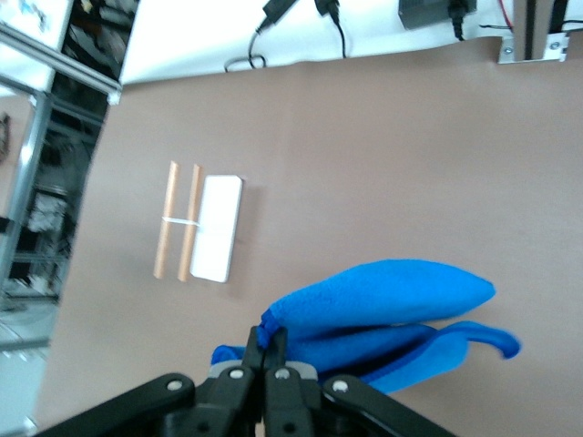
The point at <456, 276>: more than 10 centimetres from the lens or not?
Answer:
yes
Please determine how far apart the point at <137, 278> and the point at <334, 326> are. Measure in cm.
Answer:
95.9
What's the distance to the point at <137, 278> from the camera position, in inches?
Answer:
39.0
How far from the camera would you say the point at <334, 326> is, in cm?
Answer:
15.9
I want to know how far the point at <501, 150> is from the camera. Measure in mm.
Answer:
544
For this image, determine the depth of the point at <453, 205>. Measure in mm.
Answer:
569
